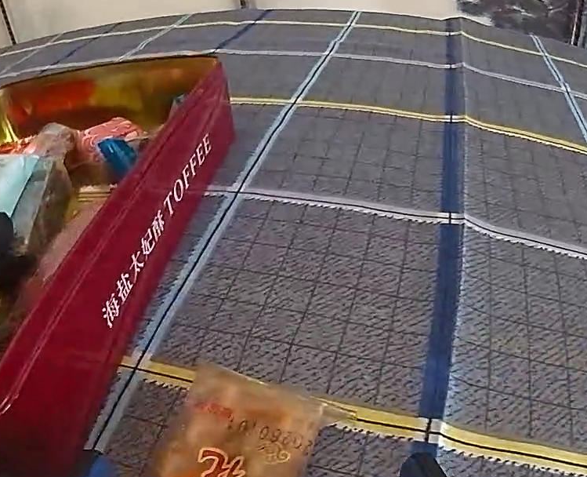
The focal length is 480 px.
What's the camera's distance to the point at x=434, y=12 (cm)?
63.6 cm
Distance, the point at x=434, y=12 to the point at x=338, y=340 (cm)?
62.9 cm
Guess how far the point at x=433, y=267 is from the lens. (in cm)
19.6 cm
